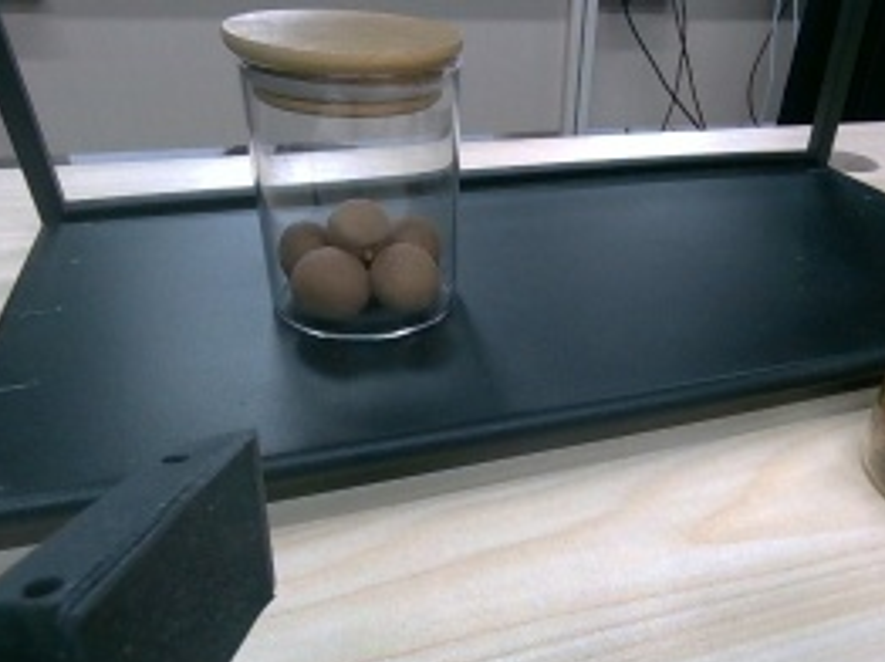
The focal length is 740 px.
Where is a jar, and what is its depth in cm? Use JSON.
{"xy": [346, 72], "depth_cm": 18.8}
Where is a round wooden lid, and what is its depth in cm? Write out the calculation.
Position in the image: (302, 42)
Edges: (228, 43), (461, 43)
Span in the image = 461 - 228 = 233 px
Real span ~ 6.2 cm
Distance from the camera = focal length * real span / span in the image = 740 * 6.2 / 233 = 19.7 cm
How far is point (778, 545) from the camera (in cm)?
18.1
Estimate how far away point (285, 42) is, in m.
0.19
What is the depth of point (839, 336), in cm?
25.4
